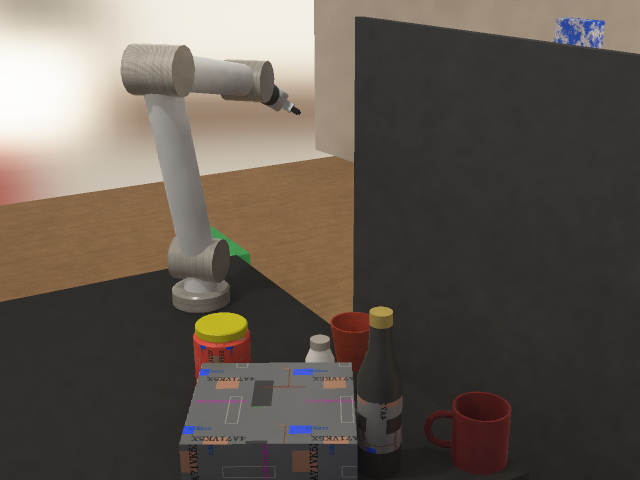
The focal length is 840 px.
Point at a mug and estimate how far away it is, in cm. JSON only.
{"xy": [475, 437], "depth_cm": 110.0}
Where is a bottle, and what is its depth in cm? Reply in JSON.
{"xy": [379, 401], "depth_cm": 106.9}
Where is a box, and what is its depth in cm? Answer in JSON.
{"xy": [271, 423], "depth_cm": 107.1}
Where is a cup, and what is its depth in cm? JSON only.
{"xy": [351, 341], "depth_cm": 135.6}
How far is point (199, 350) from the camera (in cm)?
126.6
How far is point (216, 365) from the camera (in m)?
1.218
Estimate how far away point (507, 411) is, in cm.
113.2
